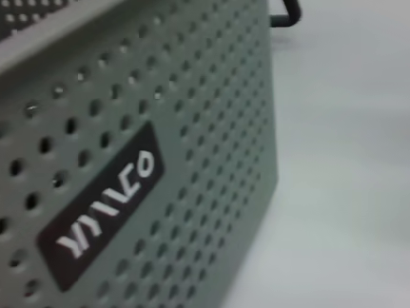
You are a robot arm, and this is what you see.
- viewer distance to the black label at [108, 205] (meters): 0.170
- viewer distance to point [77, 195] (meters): 0.158
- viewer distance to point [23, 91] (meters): 0.136
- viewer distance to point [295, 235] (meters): 0.303
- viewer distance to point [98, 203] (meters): 0.166
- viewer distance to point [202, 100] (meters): 0.217
